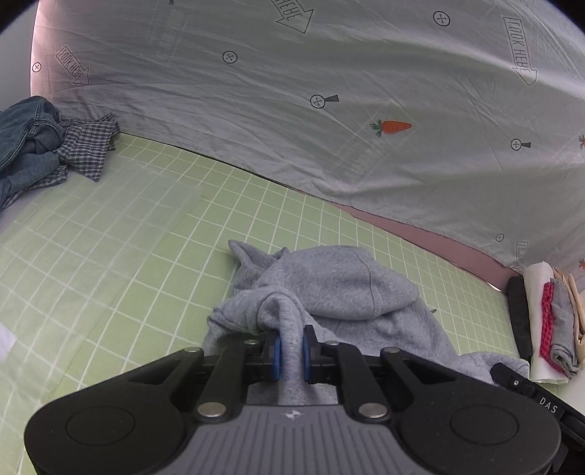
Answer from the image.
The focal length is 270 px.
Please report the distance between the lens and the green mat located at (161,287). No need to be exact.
30cm
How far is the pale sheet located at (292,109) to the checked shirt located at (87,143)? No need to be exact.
39cm
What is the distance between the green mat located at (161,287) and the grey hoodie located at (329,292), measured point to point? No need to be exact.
19cm
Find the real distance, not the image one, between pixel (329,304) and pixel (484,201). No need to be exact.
50cm
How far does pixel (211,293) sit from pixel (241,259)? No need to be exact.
5cm
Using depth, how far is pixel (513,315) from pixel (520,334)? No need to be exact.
7cm
